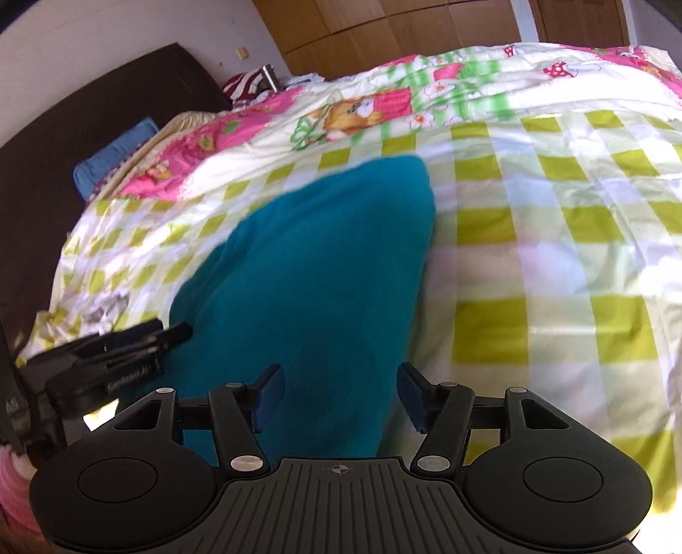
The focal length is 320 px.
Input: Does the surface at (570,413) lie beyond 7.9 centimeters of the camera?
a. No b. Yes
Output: b
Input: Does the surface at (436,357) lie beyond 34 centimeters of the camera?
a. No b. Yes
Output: a
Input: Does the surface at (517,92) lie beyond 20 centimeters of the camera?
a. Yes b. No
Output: a
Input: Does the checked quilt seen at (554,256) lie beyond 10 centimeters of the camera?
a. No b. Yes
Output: b
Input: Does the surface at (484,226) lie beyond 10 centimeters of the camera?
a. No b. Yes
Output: b
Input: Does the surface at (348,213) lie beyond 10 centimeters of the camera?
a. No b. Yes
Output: b
